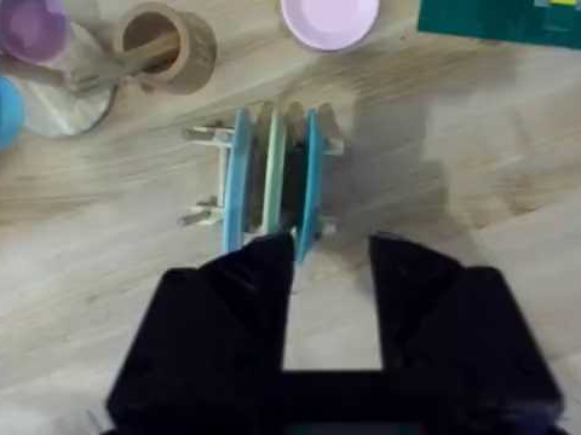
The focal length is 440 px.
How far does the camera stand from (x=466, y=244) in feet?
1.24

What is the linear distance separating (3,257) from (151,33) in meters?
0.26

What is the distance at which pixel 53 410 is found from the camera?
0.45m

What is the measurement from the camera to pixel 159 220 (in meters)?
0.41

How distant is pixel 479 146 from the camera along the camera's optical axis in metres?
0.37

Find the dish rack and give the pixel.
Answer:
(224, 177)

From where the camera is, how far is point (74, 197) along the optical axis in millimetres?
419

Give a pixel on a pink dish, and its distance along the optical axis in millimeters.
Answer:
(331, 19), 362 millimeters

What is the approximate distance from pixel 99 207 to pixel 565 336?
1.426 feet

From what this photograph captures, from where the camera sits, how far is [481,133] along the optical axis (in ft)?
1.20

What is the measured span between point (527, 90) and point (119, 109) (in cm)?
35.2

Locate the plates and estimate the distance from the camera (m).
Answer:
(271, 181), 0.277 m

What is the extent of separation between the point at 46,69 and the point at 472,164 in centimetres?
35.9

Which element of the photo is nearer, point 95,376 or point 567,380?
point 567,380

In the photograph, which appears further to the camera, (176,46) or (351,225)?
(351,225)

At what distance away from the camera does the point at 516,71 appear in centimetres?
35.4

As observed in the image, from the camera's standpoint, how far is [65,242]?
426mm

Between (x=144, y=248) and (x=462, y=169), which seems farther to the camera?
(x=144, y=248)

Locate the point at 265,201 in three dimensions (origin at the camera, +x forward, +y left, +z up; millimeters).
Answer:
(278, 15, 10)

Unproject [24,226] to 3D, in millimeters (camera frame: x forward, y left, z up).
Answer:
(429, 243, -8)

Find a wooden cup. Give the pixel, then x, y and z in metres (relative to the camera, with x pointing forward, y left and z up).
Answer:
[167,45], at (0.345, 0.093, 0.132)
